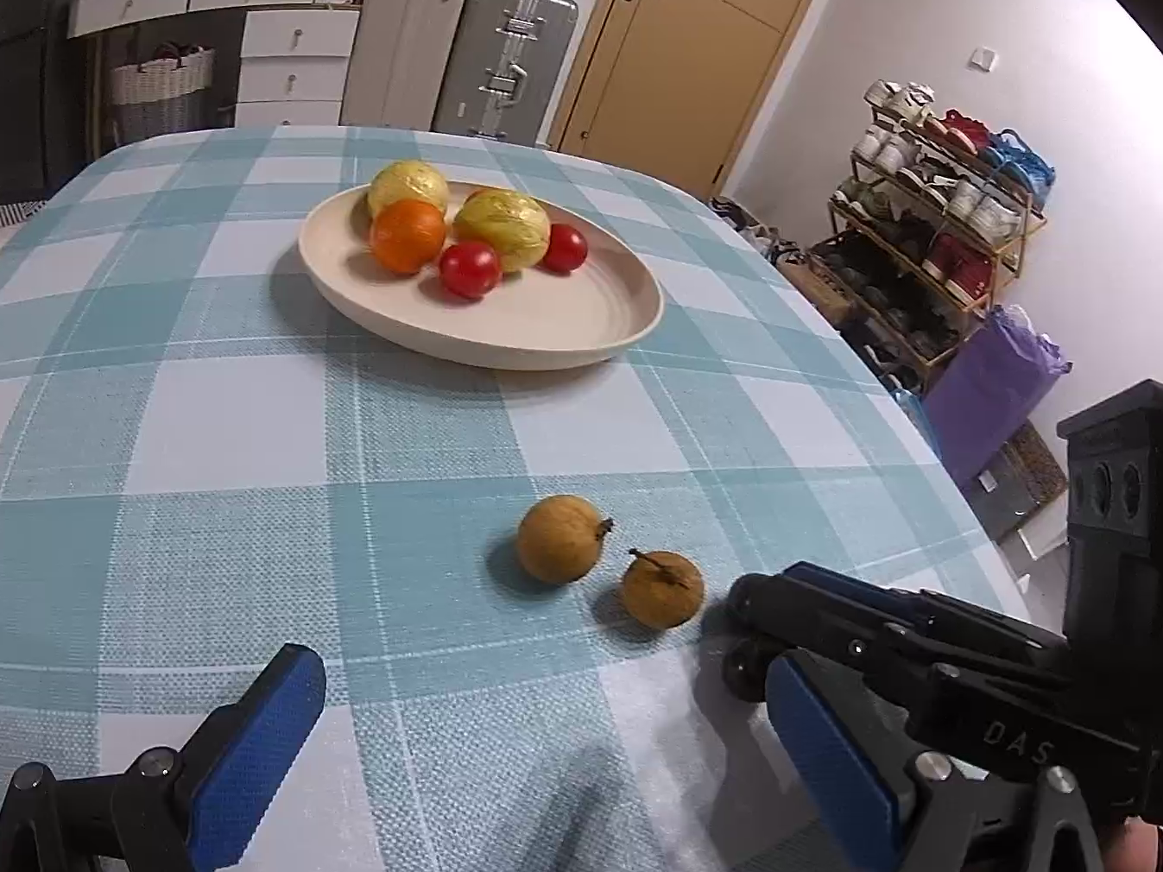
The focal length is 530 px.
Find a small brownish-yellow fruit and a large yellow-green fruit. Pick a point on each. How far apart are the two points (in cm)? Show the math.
Small brownish-yellow fruit: at (561, 533), depth ≈ 15.7 cm
Large yellow-green fruit: at (508, 222), depth ≈ 24.8 cm
Difference in the image plane ≈ 15.4 cm
Depth difference = 24.8 − 15.7 = 9.1 cm
Total distance = √(difference in the image plane² + depth difference²) = √(15.4² + 9.1²) = 17.9 cm
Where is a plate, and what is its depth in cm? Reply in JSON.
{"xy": [542, 319], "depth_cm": 26.6}
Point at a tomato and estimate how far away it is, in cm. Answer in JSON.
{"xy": [470, 268], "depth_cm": 23.9}
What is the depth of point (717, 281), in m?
0.392
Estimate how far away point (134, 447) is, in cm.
15.2
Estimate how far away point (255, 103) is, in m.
1.069
